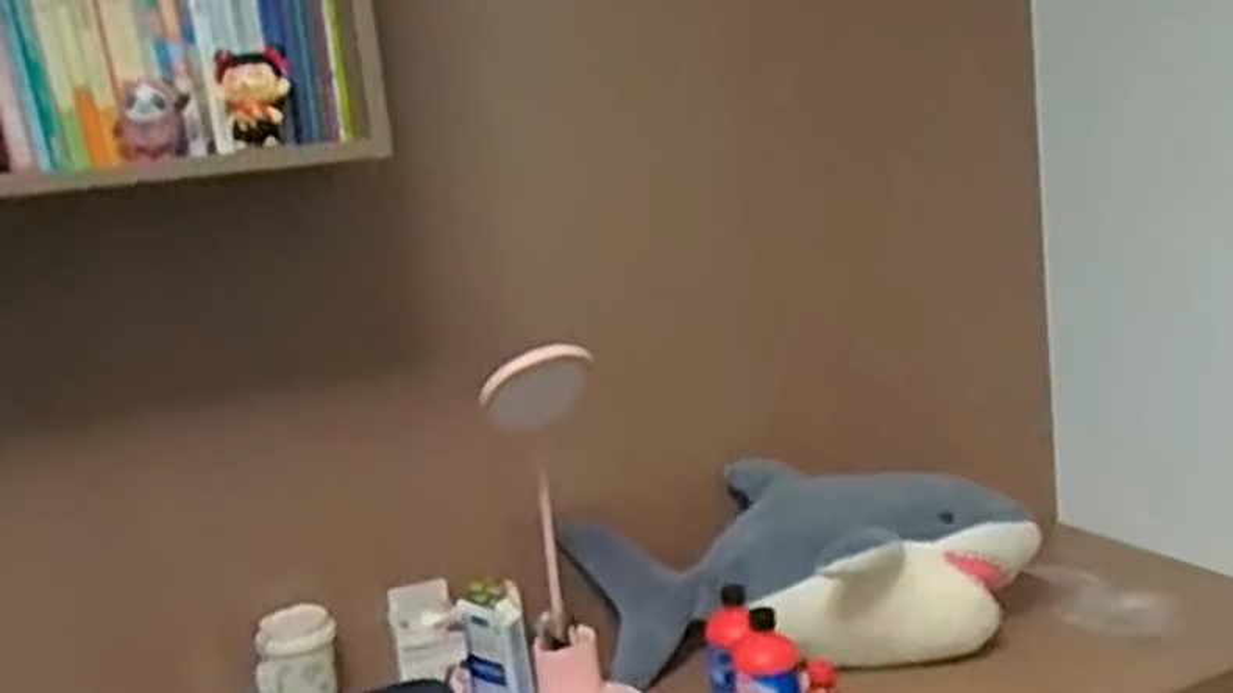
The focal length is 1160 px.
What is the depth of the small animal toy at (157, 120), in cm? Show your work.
Edge pixels: (151, 78), (151, 161)
Real size ≈ 7.8 cm
Size in the image = 161 − 78 = 83 px
Distance = focal length × real size ÷ size in the image = 1160 × 7.8 ÷ 83 = 109.0 cm
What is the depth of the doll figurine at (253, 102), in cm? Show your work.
Edge pixels: (265, 46), (265, 146)
Real size ≈ 9.6 cm
Size in the image = 146 − 46 = 100 px
Distance = focal length × real size ÷ size in the image = 1160 × 9.6 ÷ 100 = 111.4 cm
